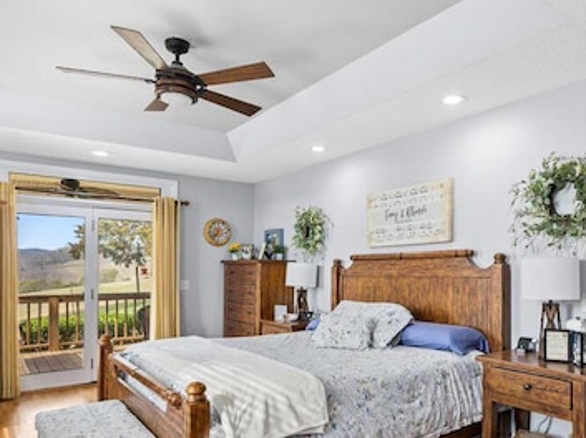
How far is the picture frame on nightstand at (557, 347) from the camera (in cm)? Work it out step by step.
Edges: (557, 328), (557, 362)
True size: about 20.6 cm
Size in the image = 362 - 328 = 34 px
Focal length: about 480 px
Distance from the camera = focal length * true size / size in the image = 480 * 20.6 / 34 = 290.8 cm
